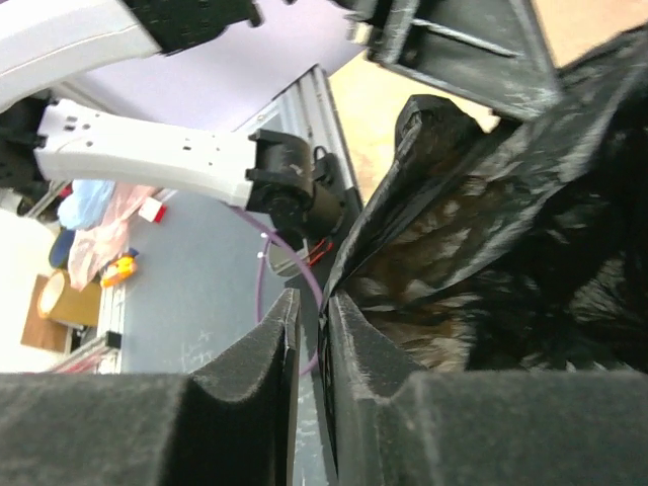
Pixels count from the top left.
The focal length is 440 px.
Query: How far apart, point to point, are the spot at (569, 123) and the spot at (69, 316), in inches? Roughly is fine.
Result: About 113 in, straight-line.
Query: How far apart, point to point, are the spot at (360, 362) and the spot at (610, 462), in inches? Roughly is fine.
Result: About 2 in, straight-line.
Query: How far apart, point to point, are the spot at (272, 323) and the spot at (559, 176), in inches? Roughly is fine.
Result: About 5 in, straight-line.
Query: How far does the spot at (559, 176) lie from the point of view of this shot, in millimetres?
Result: Depth: 167 mm.
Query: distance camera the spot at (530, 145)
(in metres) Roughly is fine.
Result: 0.18 m from the camera.
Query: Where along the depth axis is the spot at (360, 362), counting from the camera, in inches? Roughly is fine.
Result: The spot at (360, 362) sits about 3 in away.
